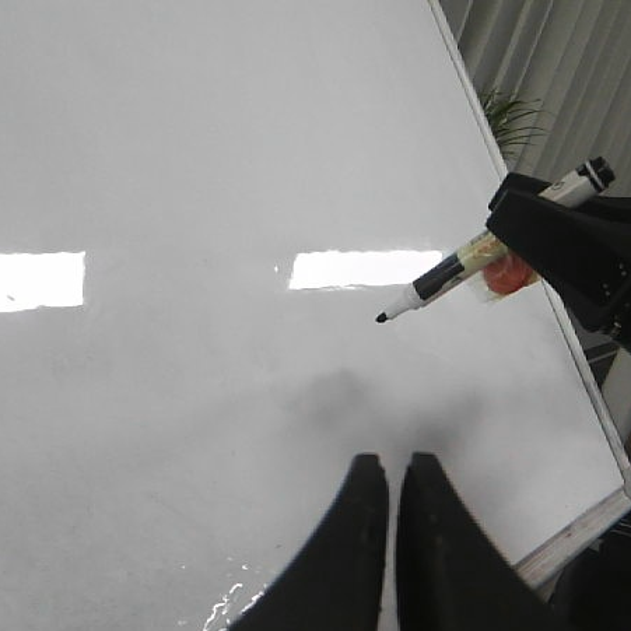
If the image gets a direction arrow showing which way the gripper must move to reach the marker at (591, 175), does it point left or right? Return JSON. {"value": "right"}
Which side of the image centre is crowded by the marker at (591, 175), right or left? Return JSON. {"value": "right"}
